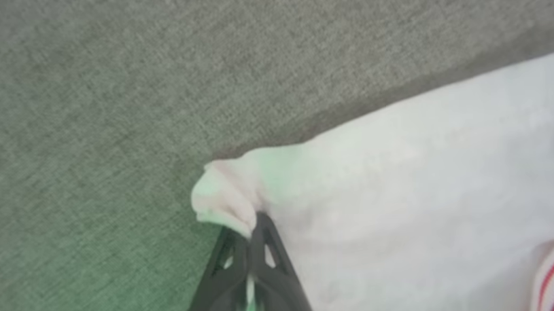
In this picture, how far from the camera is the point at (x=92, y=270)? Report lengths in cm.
The camera is 9.4 cm from the point at (x=92, y=270).

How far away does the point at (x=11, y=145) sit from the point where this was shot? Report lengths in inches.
Maybe 3.4 in.

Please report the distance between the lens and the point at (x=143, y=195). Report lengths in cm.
Maybe 9.4 cm.

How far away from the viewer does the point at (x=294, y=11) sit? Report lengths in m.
I'd say 0.096 m.

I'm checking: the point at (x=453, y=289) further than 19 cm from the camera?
no

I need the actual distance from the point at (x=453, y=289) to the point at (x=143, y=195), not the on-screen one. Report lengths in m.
Roughly 0.100 m.

